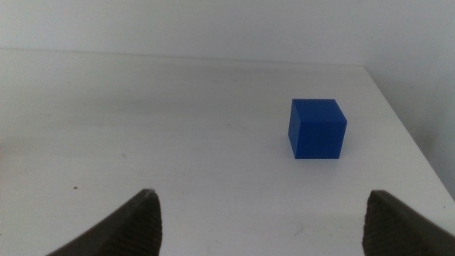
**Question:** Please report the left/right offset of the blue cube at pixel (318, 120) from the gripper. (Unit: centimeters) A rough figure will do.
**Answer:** Right 7 centimeters

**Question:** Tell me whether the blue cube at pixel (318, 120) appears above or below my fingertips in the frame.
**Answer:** Above

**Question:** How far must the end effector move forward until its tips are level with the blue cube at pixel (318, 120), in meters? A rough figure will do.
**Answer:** 0.25 meters

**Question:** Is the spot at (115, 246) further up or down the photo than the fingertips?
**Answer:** Down

